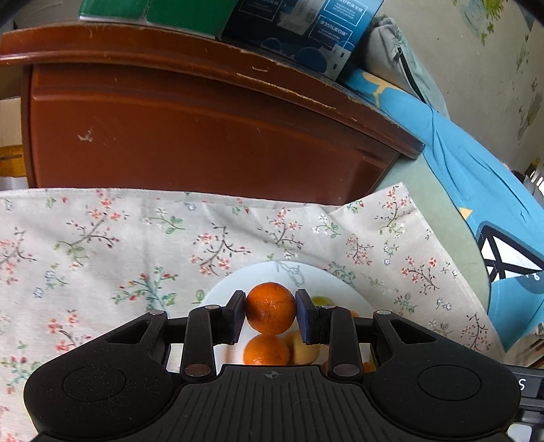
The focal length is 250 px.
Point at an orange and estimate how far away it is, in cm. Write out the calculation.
Location: (271, 309)
Edges: (270, 282), (270, 334)
Apparent span = 334 - 282 = 52 px
Real span ~ 3.1 cm
Distance = focal length * real span / apparent span = 250 * 3.1 / 52 = 14.9 cm
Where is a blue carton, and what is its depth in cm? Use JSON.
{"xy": [318, 34], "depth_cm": 32.7}
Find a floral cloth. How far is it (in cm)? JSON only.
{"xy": [87, 260], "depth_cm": 16.6}
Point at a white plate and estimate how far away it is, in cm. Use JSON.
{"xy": [293, 275], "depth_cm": 24.0}
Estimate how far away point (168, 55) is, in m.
0.131
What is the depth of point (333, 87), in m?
0.195
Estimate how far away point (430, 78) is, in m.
0.324
